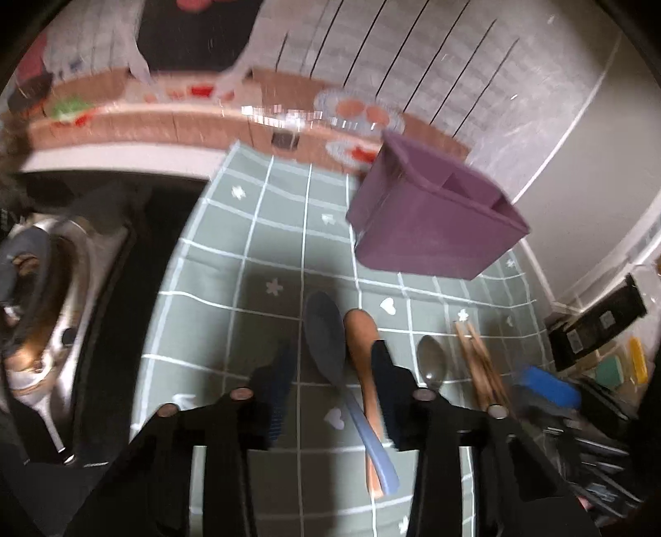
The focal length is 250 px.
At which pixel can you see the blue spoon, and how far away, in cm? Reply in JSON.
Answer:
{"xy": [326, 343], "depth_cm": 18.4}

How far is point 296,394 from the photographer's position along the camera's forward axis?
0.516 ft

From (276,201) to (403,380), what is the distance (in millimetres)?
218

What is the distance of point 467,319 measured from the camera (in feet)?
0.827

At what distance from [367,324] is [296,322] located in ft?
0.184

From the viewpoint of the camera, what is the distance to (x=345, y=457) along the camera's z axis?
0.141 m

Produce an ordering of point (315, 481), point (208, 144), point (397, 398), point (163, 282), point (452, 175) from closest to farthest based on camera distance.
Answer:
1. point (397, 398)
2. point (315, 481)
3. point (163, 282)
4. point (452, 175)
5. point (208, 144)

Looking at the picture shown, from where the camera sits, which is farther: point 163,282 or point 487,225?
point 487,225

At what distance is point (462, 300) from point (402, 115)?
0.780 feet

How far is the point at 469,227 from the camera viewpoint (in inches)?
7.94

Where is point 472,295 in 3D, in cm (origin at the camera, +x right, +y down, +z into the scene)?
(17.5, 2.1, 28.1)

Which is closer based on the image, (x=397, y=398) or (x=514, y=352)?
(x=397, y=398)

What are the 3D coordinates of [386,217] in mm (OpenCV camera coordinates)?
(44, -50, 198)

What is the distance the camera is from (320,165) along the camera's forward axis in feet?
1.013

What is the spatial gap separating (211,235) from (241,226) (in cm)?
3.0

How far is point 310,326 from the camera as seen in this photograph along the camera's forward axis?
0.187 m

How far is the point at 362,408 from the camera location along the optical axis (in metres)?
0.165

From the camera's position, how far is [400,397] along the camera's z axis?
0.081 meters
